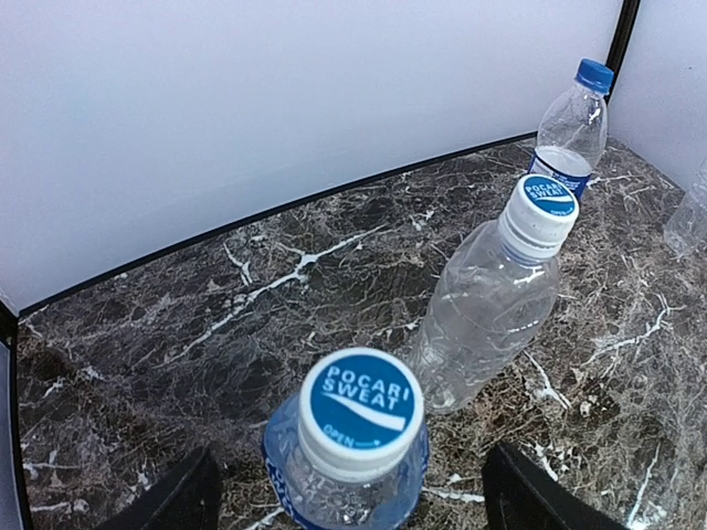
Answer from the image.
**Question:** From the viewpoint of someone facing the lens, which side is the dark blue cap at (594, 76) on when compared to the blue-labelled bottle at (345, 444), right or left?
**Answer:** left

**Question:** Which would be the incorrect pick if the instruction was 'take the one on the right in this view', the blue-labelled bottle at (345, 444) or the dark blue cap at (594, 76)?
**Answer:** the blue-labelled bottle

